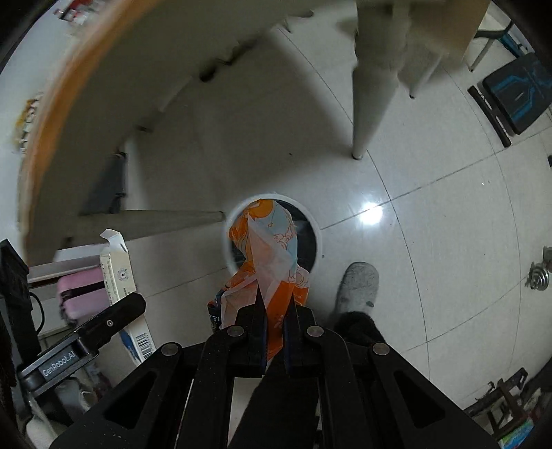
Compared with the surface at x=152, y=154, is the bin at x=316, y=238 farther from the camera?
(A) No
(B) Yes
A

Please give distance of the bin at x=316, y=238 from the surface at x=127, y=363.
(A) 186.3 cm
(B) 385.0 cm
A

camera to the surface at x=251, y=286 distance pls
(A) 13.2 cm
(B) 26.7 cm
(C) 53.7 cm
A

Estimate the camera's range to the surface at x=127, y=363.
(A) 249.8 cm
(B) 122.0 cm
B

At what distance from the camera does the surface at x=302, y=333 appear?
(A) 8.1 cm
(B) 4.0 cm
A

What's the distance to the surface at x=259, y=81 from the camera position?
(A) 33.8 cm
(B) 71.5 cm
B

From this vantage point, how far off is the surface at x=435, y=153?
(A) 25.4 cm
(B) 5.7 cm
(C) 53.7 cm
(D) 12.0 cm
C

